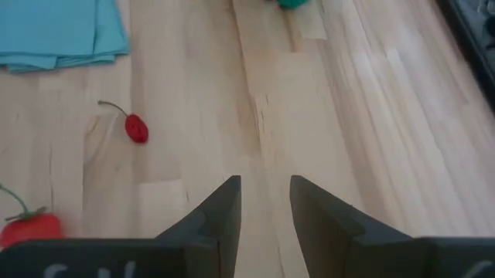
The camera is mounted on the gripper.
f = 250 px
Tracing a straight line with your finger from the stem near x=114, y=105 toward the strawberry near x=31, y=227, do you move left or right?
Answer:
Left
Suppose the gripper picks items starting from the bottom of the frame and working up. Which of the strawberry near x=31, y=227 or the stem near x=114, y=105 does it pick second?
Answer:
The stem
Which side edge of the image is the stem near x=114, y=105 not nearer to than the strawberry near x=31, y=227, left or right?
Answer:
Left
